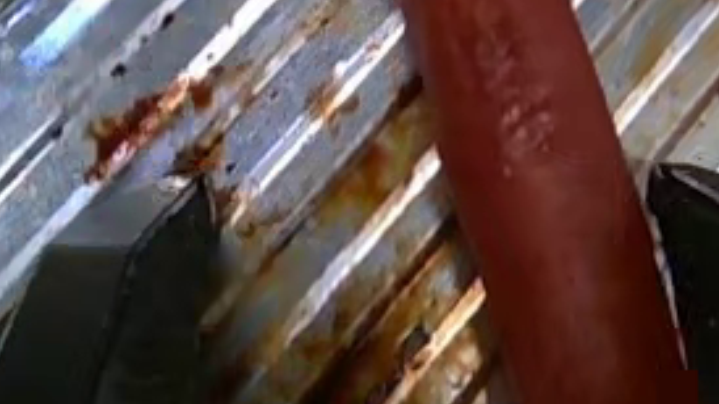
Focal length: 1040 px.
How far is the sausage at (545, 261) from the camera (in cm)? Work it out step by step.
Real span ≈ 1.8 cm
Endpoints: (482, 277), (653, 235)
Apparent span = √((653 - 482)² + (277 - 235)²) = 176 px
Distance from the camera = focal length · real span / apparent span = 1040 · 1.8 / 176 = 10.6 cm
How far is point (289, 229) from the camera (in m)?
0.108
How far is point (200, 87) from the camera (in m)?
0.110
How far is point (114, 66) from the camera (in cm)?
10.9
